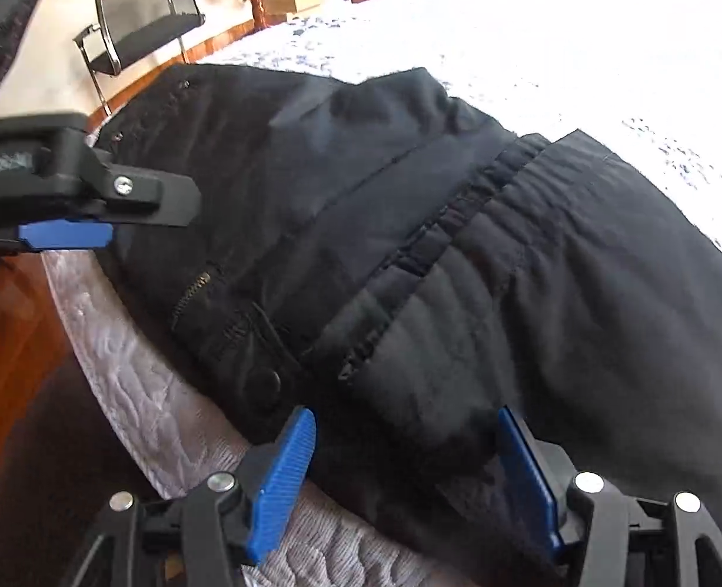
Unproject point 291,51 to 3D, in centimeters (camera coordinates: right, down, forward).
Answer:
(-11.6, -36.6, 45.1)

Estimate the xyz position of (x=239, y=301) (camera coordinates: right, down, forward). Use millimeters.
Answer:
(-67, 4, 190)

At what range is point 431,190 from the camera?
0.187 meters

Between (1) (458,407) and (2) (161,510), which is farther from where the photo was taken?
(1) (458,407)

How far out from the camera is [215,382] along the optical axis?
7.08 inches

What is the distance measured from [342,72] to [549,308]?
0.403 m

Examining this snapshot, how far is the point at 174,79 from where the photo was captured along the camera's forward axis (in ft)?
1.058

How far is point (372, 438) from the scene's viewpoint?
15.0 centimetres

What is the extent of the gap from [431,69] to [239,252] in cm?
35.1

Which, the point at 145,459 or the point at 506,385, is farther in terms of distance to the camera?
the point at 145,459

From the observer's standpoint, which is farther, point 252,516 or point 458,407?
point 458,407

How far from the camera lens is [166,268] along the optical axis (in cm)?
21.5

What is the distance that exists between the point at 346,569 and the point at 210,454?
98mm

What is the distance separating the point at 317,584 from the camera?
13.9 cm

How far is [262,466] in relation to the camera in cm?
7.7

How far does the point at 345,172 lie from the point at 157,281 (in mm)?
139

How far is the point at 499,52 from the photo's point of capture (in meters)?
0.439

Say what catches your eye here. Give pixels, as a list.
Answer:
- black metal-frame chair (139, 26)
- elastic waistband (433, 231)
